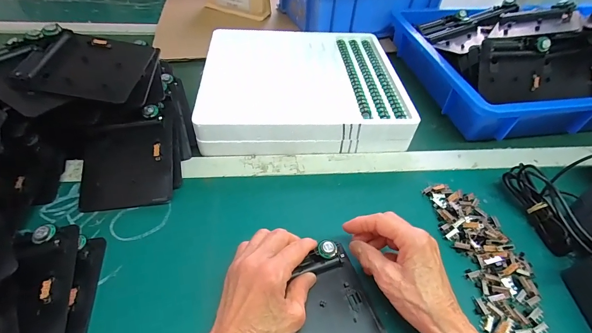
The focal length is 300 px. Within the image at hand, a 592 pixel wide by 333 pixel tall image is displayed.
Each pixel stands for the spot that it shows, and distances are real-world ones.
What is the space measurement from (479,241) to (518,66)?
0.297 metres

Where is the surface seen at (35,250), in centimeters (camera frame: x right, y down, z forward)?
(-25.3, 8.1, 29.2)

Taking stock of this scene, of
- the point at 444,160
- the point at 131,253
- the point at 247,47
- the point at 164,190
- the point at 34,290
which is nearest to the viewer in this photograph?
the point at 34,290

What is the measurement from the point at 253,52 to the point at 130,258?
39.8cm

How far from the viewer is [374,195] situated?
1.318ft

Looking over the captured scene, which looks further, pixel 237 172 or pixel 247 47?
pixel 247 47

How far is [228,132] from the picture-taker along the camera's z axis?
16.40 inches

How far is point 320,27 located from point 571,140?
0.505 meters

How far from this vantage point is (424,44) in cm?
56.1

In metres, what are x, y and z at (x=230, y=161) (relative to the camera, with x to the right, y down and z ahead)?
(-0.095, -0.007, 0.433)

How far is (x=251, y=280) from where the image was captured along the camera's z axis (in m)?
0.256

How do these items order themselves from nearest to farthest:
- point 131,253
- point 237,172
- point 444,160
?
point 131,253, point 237,172, point 444,160

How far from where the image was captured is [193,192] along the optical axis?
39.3 centimetres

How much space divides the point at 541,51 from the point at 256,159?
455 millimetres

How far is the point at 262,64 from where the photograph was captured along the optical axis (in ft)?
1.769

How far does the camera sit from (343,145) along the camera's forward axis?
1.473 feet

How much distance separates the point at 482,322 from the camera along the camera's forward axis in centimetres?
29.7

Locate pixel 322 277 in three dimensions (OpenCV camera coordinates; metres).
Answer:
(0.028, 0.117, 0.317)

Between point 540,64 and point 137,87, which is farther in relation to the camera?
point 540,64

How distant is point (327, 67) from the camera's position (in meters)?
0.545

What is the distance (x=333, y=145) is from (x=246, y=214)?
0.165 meters

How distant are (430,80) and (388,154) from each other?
21.3 cm
